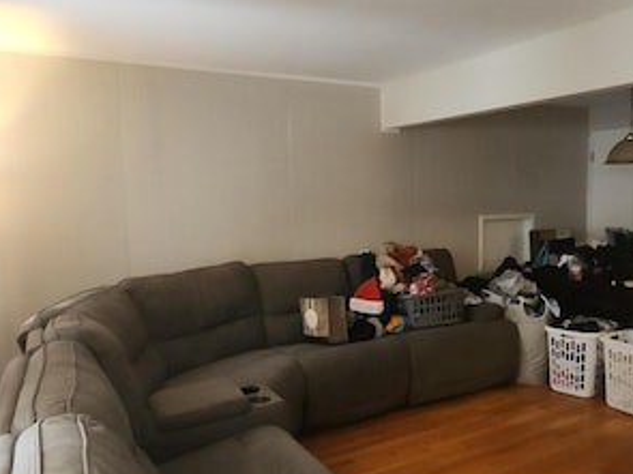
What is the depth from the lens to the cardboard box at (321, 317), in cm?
347.3
